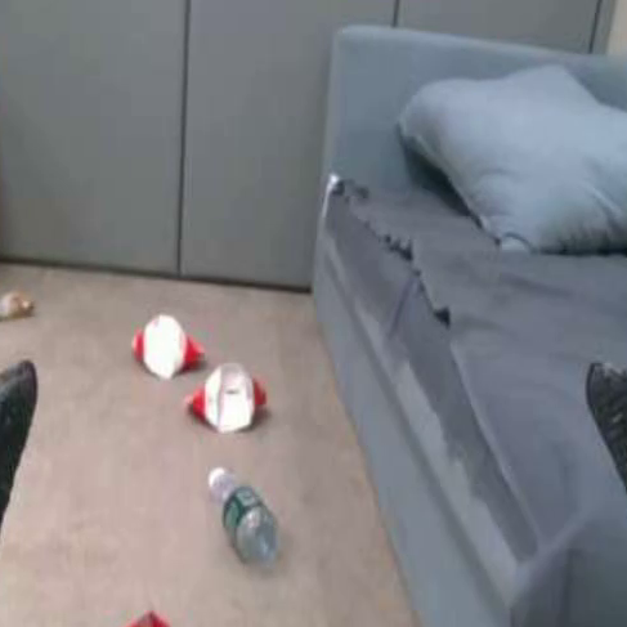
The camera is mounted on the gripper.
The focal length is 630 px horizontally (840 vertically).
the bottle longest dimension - 5.5 inches
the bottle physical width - 2.4 inches
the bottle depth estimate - 32.2 inches
